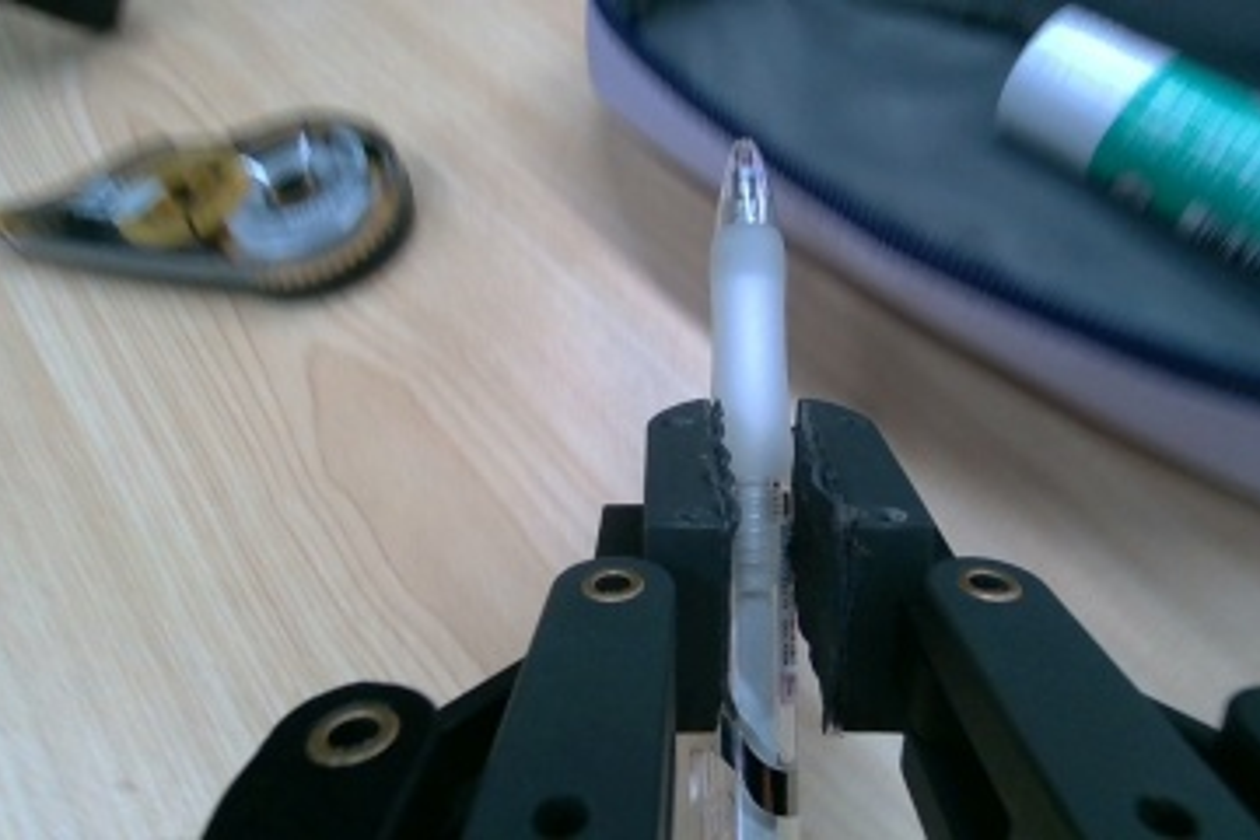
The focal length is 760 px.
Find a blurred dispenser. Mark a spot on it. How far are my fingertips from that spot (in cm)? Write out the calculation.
Where the fingertips would meet: at (751, 464), depth ≈ 11.2 cm
Blurred dispenser: at (232, 197), depth ≈ 17.0 cm
Ahead = object depth - fingertip depth = 17.0 - 11.2 = 5.8 cm
Right of the fingertips ≈ -11.2 cm
Down from the fingertips ≈ -5.6 cm
Distance = sqrt(ahead^2 + right^2 + down^2) = sqrt(5.8^2 + (-11.2)^2 + (-5.6)^2) = 13.8 cm
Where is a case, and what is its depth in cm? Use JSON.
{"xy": [1006, 229], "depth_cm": 16.2}
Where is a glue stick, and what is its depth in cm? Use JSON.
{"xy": [1233, 180], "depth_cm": 14.3}
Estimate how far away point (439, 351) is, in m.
0.164
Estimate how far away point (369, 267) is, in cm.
17.7
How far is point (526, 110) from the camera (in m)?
0.205
